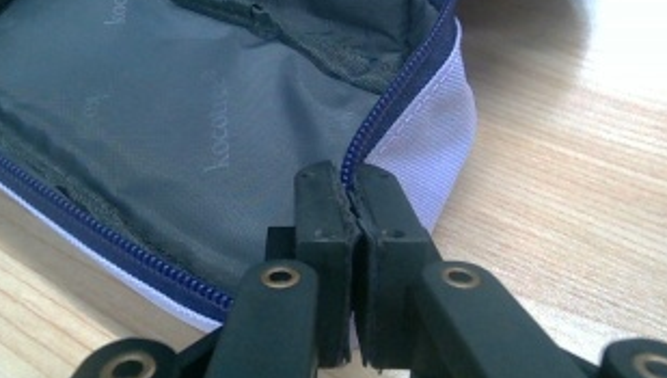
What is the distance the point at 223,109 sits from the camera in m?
0.160

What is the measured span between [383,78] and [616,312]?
0.306ft

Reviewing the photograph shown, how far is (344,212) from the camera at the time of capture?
0.086m

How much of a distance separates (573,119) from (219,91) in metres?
0.118

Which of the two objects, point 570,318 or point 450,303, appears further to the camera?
point 570,318

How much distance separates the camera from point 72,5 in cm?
19.6

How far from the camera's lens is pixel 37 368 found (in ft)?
0.403

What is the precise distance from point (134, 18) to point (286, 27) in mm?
69

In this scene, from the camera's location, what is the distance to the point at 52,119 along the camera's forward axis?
0.164 meters

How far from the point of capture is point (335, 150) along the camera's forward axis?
0.137m

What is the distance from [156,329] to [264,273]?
60mm

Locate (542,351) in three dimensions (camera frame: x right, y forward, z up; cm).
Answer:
(2.5, 5.8, -1.9)

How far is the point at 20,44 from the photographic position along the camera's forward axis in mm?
184

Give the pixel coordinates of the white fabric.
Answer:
(432, 143)

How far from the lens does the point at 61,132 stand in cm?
16.1

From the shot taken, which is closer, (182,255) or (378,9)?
(182,255)

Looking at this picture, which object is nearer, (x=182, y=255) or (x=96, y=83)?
(x=182, y=255)

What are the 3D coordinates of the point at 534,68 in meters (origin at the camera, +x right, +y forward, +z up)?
(0.069, 0.166, 0.042)
